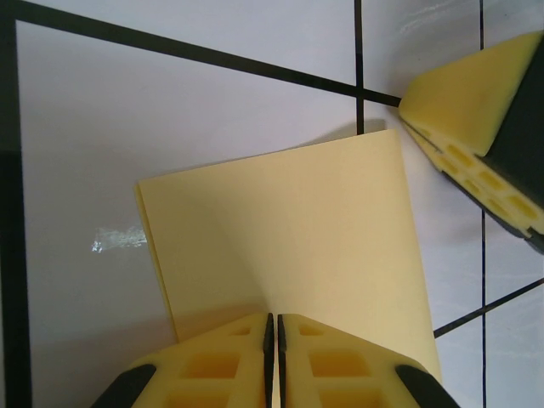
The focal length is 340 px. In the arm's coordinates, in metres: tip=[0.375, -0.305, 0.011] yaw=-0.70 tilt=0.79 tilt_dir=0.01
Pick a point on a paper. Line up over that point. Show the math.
Paper: at (289, 229)
Where the gripper would land: (267, 324)
Gap right in the picture ≈ 0.008 m
Gap up in the picture ≈ 0.026 m
Picture right, in the arm's axes = (cos(yaw), sin(yaw)) = (cos(-0.70), sin(-0.70)) = (0.765, -0.644)
Picture up, in the arm's axes = (-sin(yaw), cos(yaw)) = (0.644, 0.765)
Move = gap right × picture right + gap up × picture up = 0.008 × (0.765, -0.644) + 0.026 × (0.644, 0.765) = (0.023, 0.015) m
New position = tip + move = (0.375, -0.305) + (0.023, 0.015) = (0.398, -0.290) m
Length of the move = √(0.023² + 0.015²) = 0.027 m
Lined up before moving (within 0.02 m)? 0.027 ≥ 0.02, so no
